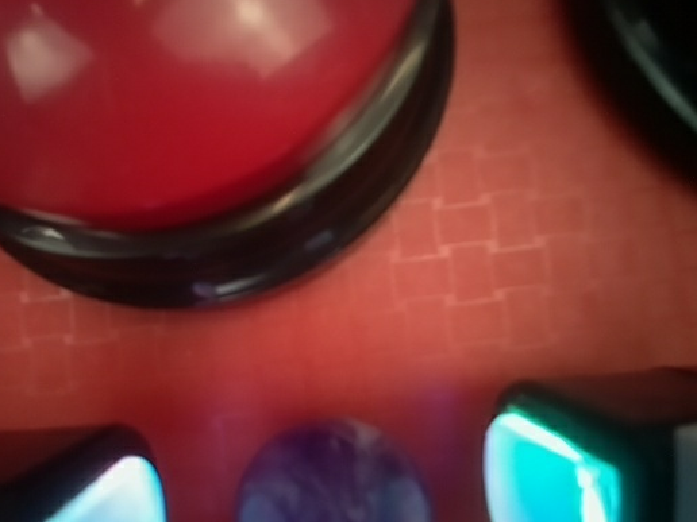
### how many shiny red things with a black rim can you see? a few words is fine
just one

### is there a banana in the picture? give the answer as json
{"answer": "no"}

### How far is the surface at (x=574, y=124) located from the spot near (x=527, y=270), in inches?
The distance from the surface at (x=574, y=124) to the spot near (x=527, y=270) is 1.1 inches.

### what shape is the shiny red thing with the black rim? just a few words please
round and domed

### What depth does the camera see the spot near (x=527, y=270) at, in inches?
Measured from the camera, the spot near (x=527, y=270) is 2.9 inches away.

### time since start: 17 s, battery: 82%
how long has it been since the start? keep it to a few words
17 seconds

